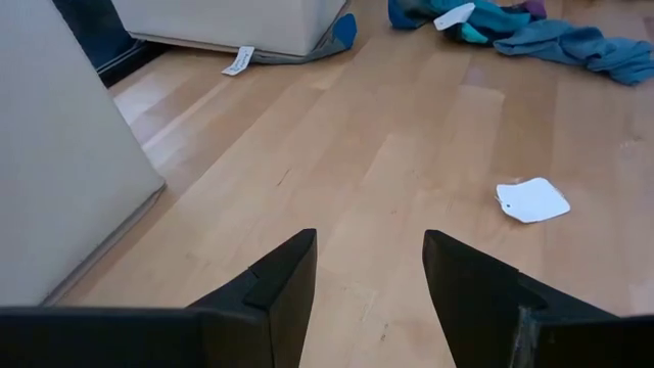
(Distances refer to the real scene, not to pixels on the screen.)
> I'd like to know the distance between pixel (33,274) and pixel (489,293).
0.274 m
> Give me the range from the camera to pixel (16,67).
0.171 m
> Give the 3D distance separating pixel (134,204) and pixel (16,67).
0.128 m
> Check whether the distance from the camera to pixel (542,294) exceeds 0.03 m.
yes
